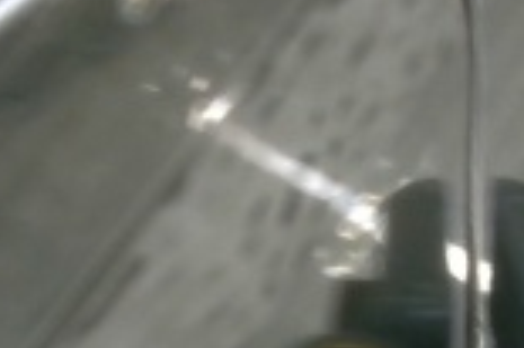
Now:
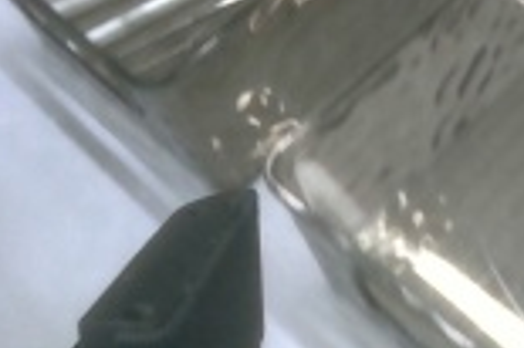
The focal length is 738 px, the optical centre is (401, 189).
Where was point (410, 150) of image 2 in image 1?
[227, 322]
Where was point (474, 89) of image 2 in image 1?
[313, 203]
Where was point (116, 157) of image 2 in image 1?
out of view
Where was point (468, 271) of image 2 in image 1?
out of view
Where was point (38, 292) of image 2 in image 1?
out of view
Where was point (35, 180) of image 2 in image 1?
out of view
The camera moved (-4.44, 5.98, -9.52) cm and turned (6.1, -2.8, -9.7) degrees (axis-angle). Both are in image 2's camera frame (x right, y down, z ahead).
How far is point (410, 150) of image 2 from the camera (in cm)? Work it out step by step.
Match in image 1: (227, 322)
Lens distortion: small
Corrected for the turn = (227, 322) rotated by (-6.1, 2.8, 9.7) degrees = (234, 374)
Parallax in y = 374 - 150 = 224 px
Pixels from centre = 374 - 189 = 185 px
Depth = (focal length * move down - pixels from centre * move ahead) / parallax = (738 * 5.98 - 185 * (-9.52)) / 224 = (4413.24 - (-1761.2)) / 224 = 6174.44 / 224 = 27.6 cm
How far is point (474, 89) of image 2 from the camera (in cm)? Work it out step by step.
Match in image 1: (313, 203)
Lens distortion: small
Corrected for the turn = (313, 203) rotated by (-6.1, 2.8, 9.7) degrees = (341, 269)
Parallax in y = 269 - 89 = 180 px
Pixels from centre = 269 - 189 = 80 px
Depth = (focal length * move down - pixels from centre * move ahead) / parallax = (738 * 5.98 - 80 * (-9.52)) / 180 = (4413.24 - (-761.6)) / 180 = 5174.84 / 180 = 28.7 cm
